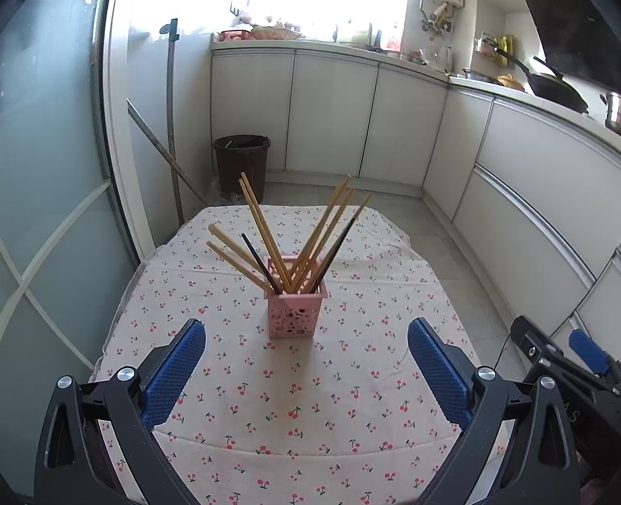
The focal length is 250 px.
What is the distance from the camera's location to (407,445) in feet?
0.78

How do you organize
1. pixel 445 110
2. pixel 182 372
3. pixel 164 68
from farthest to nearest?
pixel 445 110 → pixel 164 68 → pixel 182 372

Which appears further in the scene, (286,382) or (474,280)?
(474,280)

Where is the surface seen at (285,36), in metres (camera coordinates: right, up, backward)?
(-0.118, 1.059, -0.901)

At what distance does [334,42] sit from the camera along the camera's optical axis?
1.22m

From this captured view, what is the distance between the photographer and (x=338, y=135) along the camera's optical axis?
3.843ft

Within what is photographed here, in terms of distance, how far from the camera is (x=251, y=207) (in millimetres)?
302

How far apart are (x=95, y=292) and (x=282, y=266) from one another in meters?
0.34

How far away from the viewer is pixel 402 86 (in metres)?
0.99

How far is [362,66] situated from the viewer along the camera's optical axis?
3.064ft

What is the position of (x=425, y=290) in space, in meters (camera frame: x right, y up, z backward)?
(0.231, -0.076, -0.465)

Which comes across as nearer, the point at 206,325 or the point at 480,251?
the point at 206,325

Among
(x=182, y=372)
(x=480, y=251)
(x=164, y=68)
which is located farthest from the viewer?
(x=480, y=251)

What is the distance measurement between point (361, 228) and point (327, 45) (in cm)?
91.8

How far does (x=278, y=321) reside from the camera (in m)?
0.33

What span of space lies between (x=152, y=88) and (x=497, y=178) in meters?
1.22

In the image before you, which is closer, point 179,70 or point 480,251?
point 179,70

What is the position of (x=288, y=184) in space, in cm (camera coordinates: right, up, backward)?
(-12.1, 36.8, -133.8)

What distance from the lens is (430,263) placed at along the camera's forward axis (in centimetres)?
95.4

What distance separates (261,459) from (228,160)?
1.01 m

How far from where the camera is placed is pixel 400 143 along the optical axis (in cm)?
119.3

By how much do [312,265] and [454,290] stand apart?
74.9 cm

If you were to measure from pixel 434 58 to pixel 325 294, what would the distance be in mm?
1737
